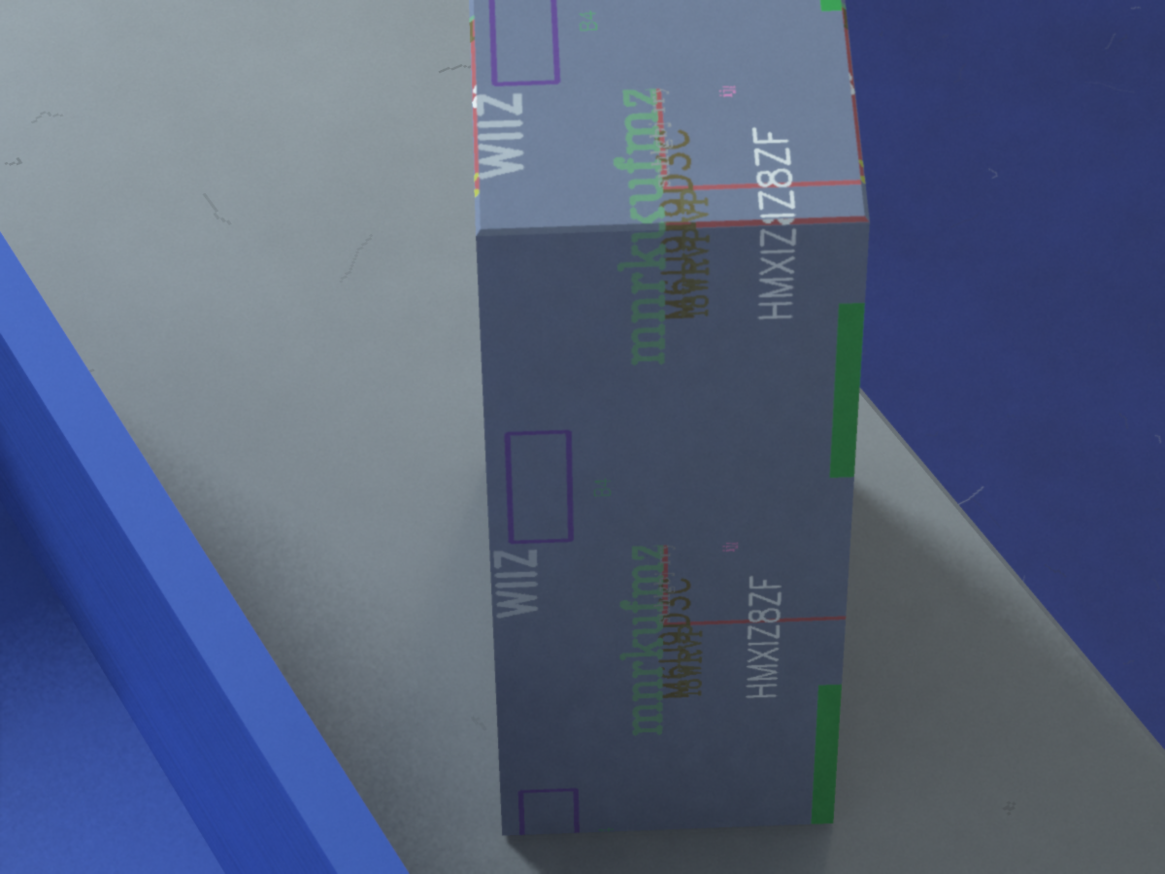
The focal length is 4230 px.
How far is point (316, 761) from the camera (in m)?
0.735
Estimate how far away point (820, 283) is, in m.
0.696
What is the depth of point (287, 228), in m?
0.919
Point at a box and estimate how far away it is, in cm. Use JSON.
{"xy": [668, 403], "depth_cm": 71.8}
